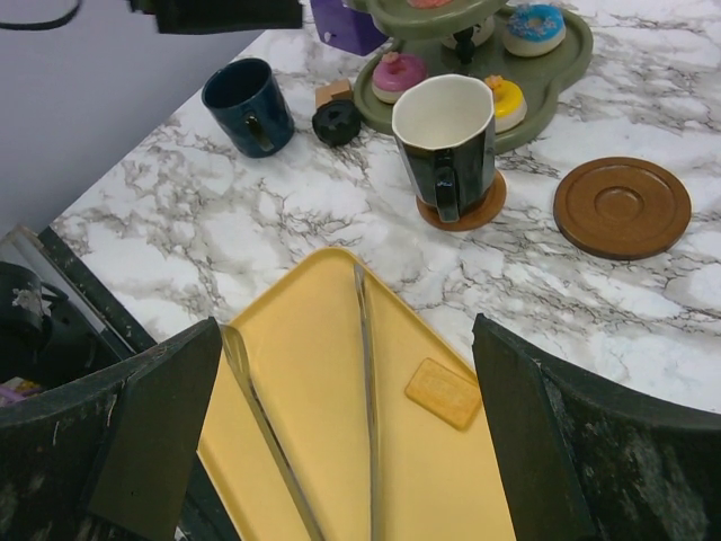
Sliding the blue mug straight sideways out of the frame, which way is the longer trip, left or right?
Answer: right
Coming at the blue mug from the side nearest the gripper: is that from the left or right in the image?
Answer: right
